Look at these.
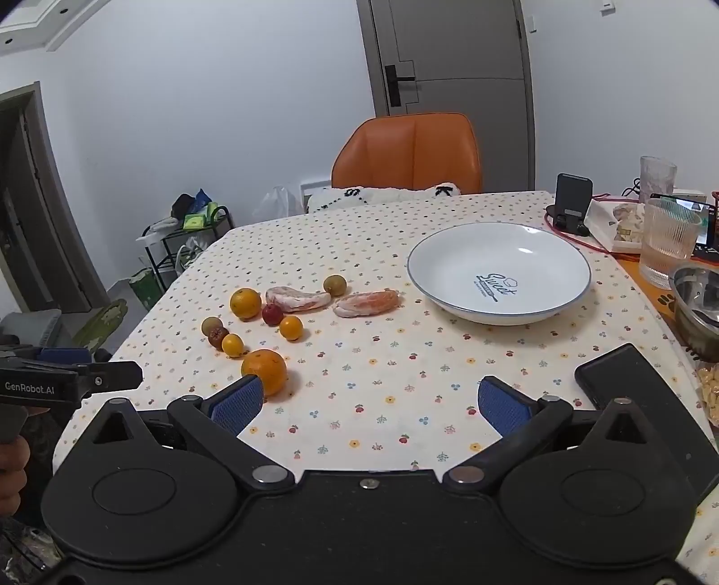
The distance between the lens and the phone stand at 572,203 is 46.3 cm.
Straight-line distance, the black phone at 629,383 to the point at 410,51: 179.7 cm.
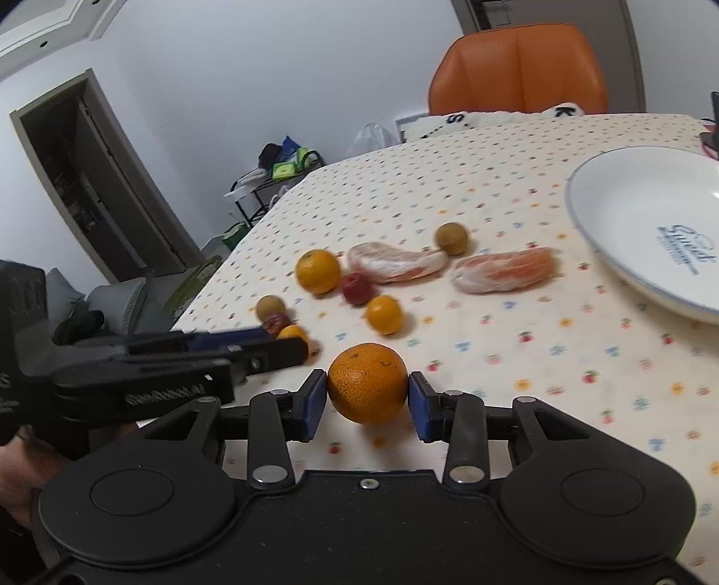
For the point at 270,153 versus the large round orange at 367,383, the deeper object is the point at 270,153.
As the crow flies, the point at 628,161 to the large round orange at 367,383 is 27.8 cm.
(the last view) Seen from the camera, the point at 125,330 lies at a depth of 118.4 cm.
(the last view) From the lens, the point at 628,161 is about 20.5 cm away.
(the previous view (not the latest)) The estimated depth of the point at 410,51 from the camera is 139.5 cm.
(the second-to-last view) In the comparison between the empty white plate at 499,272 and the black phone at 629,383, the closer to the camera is the black phone.
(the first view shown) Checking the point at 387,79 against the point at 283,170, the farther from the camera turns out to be the point at 283,170.
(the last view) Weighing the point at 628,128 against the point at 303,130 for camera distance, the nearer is the point at 628,128.
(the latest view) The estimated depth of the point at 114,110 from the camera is 173.5 cm.
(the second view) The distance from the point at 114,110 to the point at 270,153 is 153.2 cm.
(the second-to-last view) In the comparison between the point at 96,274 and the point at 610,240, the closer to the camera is the point at 610,240.
